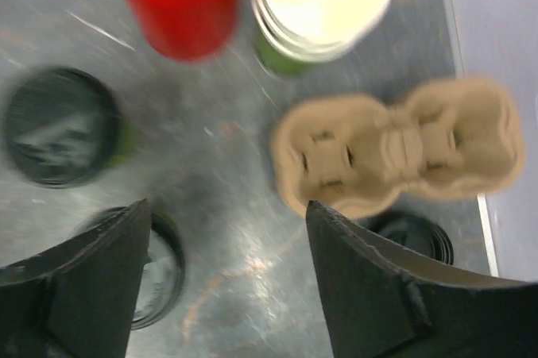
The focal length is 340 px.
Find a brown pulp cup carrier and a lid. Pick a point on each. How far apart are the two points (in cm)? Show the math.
Brown pulp cup carrier: at (435, 147), depth ≈ 31.5 cm
Lid: at (60, 129), depth ≈ 23.6 cm
Difference across the image ≈ 30.6 cm
Depth difference = 31.5 - 23.6 = 7.9 cm
Distance = √(difference across the image² + depth difference²) = √(30.6² + 7.9²) = 31.6 cm
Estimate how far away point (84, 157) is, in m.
0.235
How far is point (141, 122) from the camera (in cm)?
35.5
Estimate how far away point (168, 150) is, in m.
0.357
